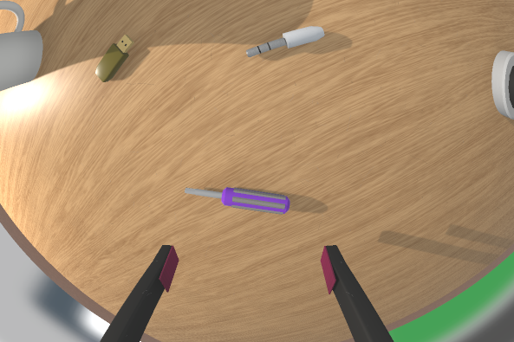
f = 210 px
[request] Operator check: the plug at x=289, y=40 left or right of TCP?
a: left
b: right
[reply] b
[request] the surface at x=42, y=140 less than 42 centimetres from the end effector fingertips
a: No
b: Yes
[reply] b
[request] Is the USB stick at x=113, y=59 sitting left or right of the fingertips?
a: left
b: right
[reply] a
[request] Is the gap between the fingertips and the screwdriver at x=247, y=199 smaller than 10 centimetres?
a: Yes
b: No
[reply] a
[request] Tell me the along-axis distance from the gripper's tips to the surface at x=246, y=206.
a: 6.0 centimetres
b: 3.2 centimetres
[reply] a
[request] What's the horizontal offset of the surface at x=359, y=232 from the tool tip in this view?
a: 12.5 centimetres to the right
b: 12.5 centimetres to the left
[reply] a
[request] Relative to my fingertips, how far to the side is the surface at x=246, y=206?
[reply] 0.4 centimetres to the left
